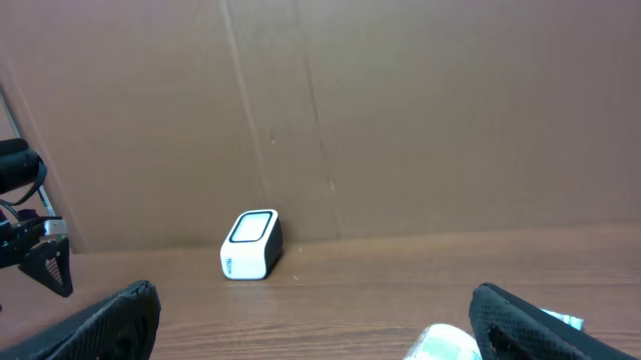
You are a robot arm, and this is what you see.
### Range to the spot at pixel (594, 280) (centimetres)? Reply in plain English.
It's 41.2 cm away.

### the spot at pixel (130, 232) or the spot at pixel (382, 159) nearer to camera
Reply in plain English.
The nearer one is the spot at pixel (382, 159).

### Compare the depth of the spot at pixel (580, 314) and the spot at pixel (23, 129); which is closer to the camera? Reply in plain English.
That's the spot at pixel (580, 314).

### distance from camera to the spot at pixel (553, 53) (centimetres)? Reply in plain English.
Maybe 48.5 cm.

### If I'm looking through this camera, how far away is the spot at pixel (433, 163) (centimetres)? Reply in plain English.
About 58.2 cm.

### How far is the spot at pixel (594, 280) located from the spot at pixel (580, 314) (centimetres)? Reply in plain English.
My estimate is 7.8 cm.

